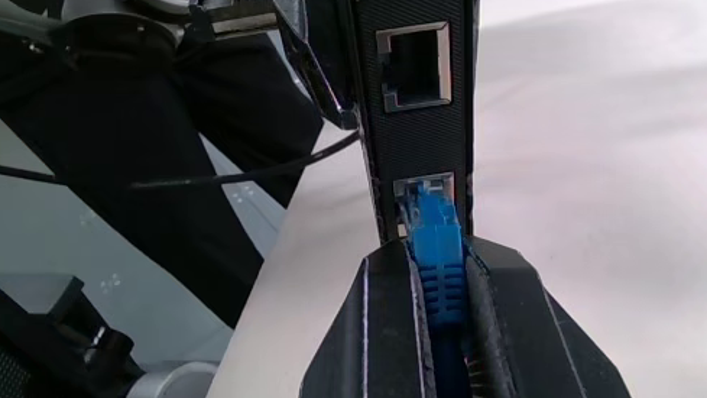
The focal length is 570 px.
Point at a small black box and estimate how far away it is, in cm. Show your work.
Pixel: (406, 75)
Edges: (352, 77), (474, 62)
Size in pixels = √((474 − 352)² + (77 − 62)²) = 123 px
Physical size ≈ 2.1 cm
Distance = focal length × physical size / size in pixels = 570 × 2.1 / 123 = 9.7 cm
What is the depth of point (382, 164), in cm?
10.6
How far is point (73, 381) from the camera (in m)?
0.514
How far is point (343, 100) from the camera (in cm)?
10.6
